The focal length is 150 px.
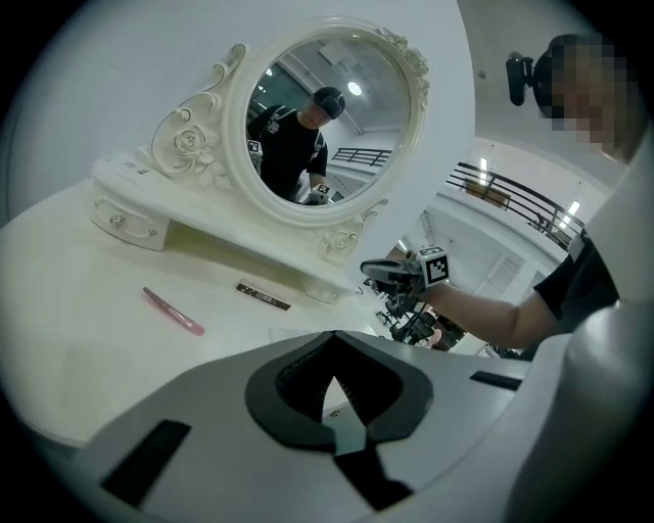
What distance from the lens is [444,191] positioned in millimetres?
2283

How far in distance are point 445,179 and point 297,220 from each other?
85.6 cm

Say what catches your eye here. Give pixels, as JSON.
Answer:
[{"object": "stick", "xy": [171, 311]}, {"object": "small drawer", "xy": [128, 221]}]

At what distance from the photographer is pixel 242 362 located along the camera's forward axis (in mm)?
63

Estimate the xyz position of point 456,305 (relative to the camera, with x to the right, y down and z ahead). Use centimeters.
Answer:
(28.5, 10.4, 27.9)

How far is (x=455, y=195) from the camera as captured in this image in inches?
83.24

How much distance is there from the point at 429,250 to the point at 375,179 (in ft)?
1.091

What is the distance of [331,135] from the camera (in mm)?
4650

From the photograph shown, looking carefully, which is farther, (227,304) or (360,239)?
(360,239)

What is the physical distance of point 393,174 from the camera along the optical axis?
49.0 cm

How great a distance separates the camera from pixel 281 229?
0.424m

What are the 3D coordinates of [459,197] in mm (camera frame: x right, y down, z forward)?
(2221, -1047, 2057)

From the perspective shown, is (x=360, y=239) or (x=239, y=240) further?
(x=360, y=239)

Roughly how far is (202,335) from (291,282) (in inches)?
12.52

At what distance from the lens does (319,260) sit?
1.776 feet

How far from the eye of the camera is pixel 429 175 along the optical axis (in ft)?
1.946

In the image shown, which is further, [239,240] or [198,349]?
[239,240]

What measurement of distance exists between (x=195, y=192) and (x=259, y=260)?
24.5cm
